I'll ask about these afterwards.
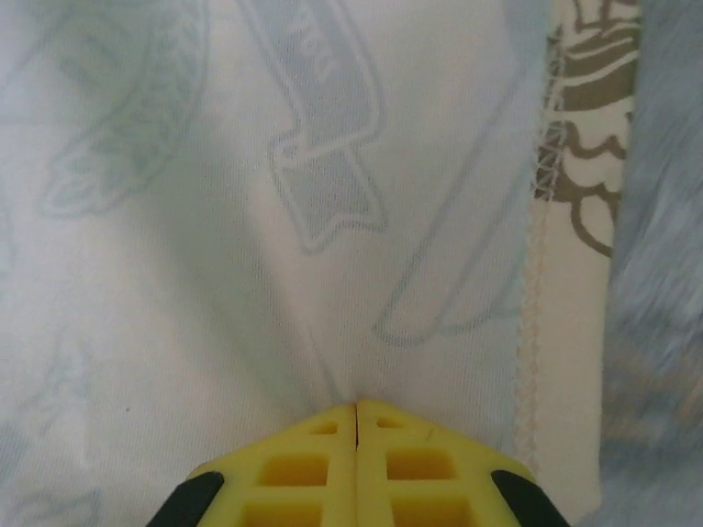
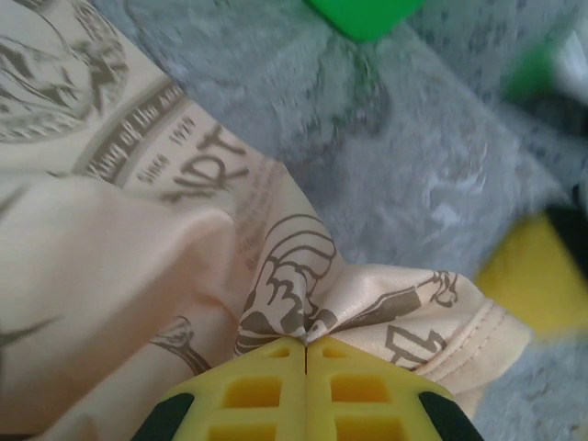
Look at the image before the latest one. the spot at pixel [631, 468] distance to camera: 8.9 cm
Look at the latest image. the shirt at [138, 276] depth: 14.1 cm
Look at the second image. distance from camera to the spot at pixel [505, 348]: 9.6 cm
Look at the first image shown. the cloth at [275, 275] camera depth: 9.0 cm
